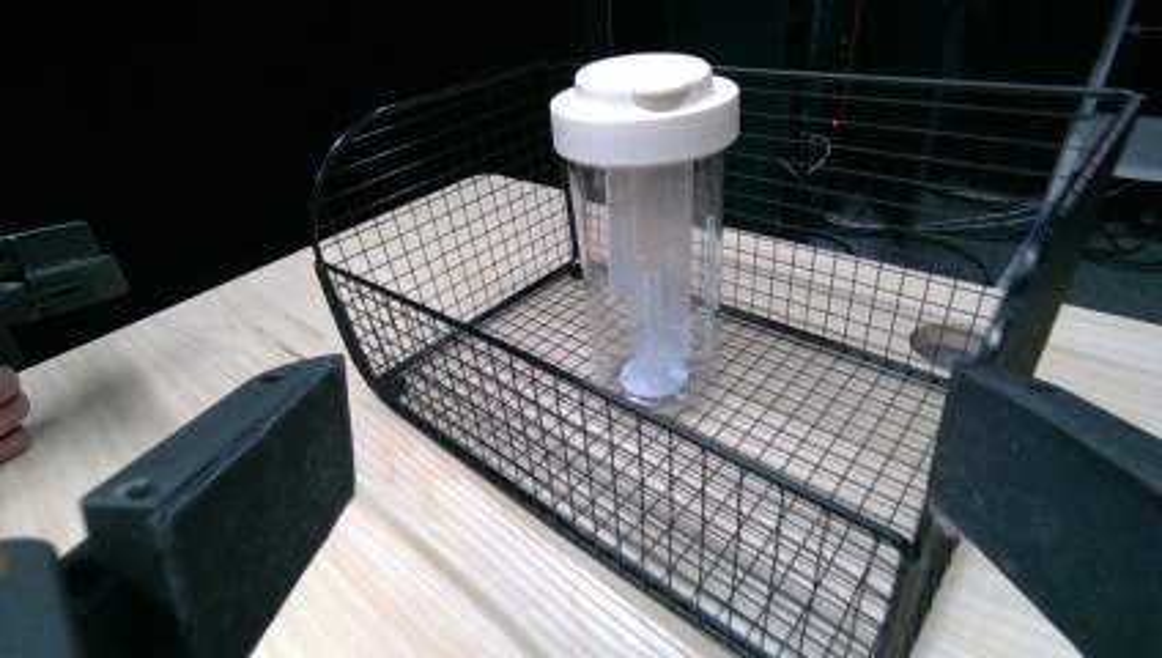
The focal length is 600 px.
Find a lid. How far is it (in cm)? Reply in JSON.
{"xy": [648, 113], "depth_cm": 23.9}
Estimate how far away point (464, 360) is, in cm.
40.5
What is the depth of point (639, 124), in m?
0.24
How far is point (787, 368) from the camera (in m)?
0.36
